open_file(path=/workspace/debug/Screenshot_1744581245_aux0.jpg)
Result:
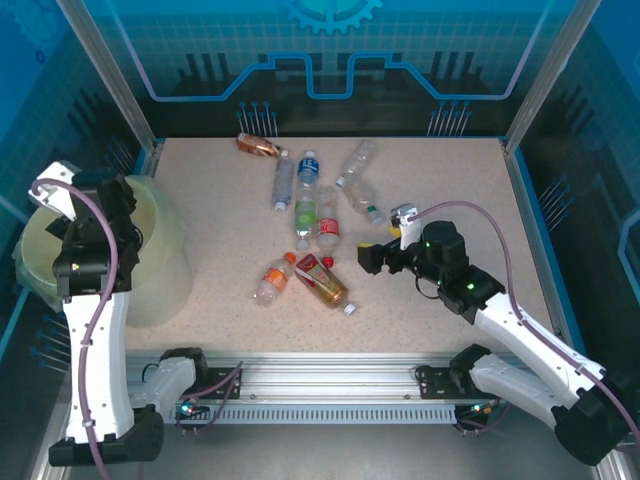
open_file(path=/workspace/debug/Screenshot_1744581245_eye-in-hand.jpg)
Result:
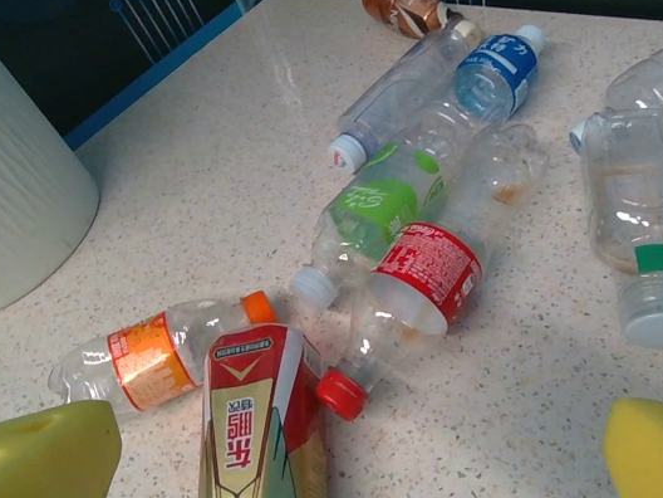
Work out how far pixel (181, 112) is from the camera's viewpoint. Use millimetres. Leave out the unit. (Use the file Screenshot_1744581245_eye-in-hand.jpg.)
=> 634
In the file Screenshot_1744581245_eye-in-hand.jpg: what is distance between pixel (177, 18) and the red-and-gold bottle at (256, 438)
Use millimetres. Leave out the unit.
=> 719
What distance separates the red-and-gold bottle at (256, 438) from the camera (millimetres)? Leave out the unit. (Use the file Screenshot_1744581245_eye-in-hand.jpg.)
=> 260
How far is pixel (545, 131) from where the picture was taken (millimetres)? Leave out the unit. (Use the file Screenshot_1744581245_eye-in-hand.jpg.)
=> 422
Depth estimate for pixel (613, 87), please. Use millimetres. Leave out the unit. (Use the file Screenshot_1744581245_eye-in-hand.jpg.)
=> 364
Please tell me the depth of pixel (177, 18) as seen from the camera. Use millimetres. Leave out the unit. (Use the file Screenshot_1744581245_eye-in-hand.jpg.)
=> 773
